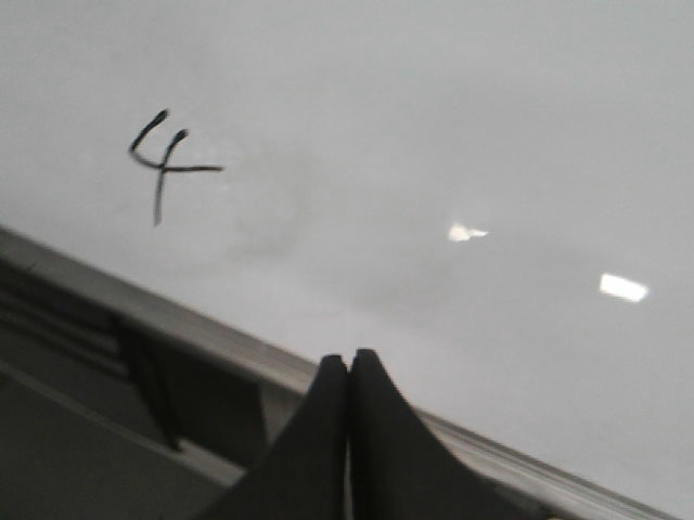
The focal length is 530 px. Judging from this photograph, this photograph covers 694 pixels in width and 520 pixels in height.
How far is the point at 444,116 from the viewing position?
0.26 metres

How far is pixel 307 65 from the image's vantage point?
278mm

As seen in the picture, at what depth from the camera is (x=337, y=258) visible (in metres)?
0.29

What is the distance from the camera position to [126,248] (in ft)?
1.06

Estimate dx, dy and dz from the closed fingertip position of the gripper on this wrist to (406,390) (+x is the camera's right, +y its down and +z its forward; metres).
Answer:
(0.028, 0.044, 0.166)

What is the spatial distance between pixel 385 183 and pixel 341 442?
20.4 cm

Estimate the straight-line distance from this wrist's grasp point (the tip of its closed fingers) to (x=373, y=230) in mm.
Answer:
166

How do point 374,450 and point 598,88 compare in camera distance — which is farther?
point 598,88

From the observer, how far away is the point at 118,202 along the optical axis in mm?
323

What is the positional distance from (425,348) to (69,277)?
0.22 metres

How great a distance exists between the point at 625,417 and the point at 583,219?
0.311 feet

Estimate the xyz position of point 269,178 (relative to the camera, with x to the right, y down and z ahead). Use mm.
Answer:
(-45, -39, 293)

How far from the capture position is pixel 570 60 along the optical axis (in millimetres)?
238

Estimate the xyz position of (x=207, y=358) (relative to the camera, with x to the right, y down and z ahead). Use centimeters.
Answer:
(-8.7, 6.6, 32.2)

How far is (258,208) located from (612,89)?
7.22 inches

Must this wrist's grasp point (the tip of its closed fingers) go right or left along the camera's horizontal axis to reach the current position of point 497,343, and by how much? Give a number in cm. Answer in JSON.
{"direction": "right", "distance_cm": 7.2}

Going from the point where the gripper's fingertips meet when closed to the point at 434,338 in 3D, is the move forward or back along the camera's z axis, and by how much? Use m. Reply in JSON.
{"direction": "forward", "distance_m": 0.157}

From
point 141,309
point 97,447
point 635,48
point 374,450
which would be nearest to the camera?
point 374,450

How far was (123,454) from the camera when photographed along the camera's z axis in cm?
108.0

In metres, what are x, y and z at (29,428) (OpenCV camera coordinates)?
(-0.669, 0.374, 1.114)

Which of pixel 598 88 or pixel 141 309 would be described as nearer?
pixel 598 88

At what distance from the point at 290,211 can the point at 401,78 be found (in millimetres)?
91

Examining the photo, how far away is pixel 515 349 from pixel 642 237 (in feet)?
0.25

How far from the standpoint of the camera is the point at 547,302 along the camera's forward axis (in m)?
0.26

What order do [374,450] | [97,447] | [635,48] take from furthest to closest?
[97,447] > [635,48] > [374,450]

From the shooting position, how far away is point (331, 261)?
0.29 metres

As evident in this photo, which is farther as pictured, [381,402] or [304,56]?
[304,56]
